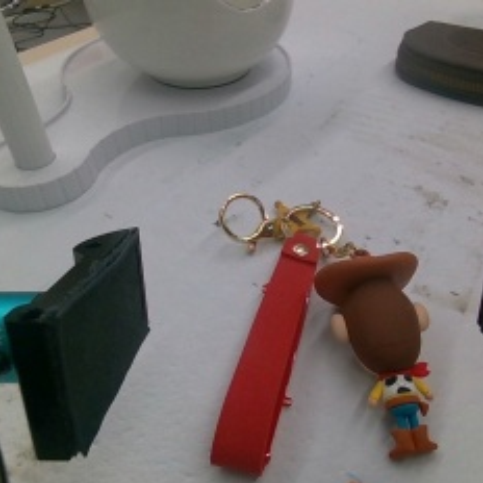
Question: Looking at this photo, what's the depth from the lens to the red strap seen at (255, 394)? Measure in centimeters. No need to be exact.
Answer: 14 cm from the camera.

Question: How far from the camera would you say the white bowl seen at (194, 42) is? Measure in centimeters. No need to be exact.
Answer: Looks like 27 cm.

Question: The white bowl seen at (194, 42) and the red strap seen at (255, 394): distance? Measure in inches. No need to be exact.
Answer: Close to 8 in.

